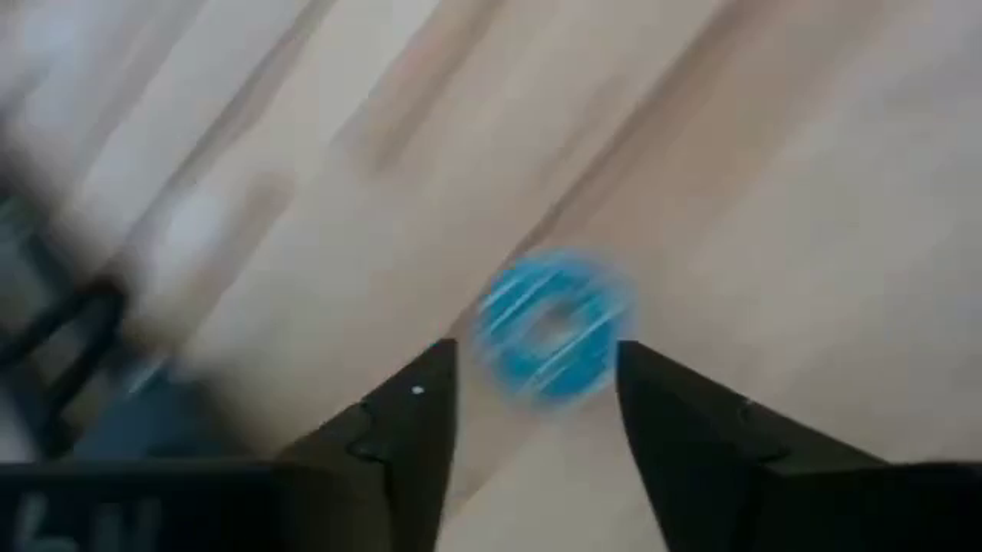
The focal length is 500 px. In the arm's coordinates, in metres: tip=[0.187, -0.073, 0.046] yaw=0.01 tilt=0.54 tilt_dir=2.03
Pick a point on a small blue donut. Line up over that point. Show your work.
Small blue donut: at (548, 325)
Spot straight below the gripper: (566, 361)
Gap right in the picture ≈ -0.006 m
Gap up in the picture ≈ 0.011 m
Picture right, in the arm's axes = (cos(yaw), sin(yaw)) = (cos(0.01), sin(0.01)) = (1.000, 0.010)
Picture up, in the arm's axes = (-sin(yaw), cos(yaw)) = (-0.010, 1.000)
Move = gap right × picture right + gap up × picture up = -0.006 × (1.000, 0.010) + 0.011 × (-0.010, 1.000) = (-0.006, 0.011) m
Target = tip + move = (0.187, -0.073) + (-0.006, 0.011) = (0.181, -0.062) m
Length of the move = √((-0.006)² + 0.011²) = 0.013 m
Lined up to begin with (within 0.02 m)? 0.013 < 0.02, so yes
